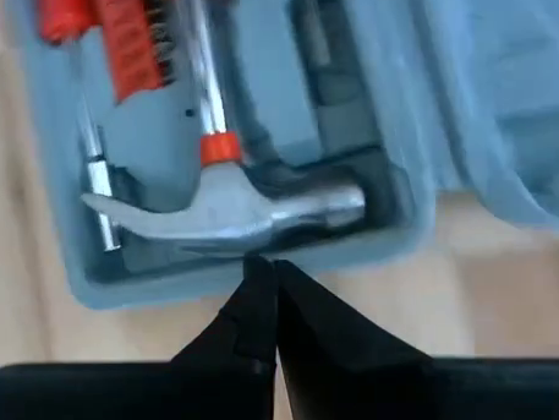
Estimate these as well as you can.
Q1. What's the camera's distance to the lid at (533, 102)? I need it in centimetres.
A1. 11.2 cm

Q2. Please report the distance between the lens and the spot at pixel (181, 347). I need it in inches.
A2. 5.9 in

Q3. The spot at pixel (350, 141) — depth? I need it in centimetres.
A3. 12.0 cm

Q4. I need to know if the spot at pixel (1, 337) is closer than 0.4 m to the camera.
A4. yes

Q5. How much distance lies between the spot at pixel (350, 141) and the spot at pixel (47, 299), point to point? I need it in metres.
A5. 0.148 m

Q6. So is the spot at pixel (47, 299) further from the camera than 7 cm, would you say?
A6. yes

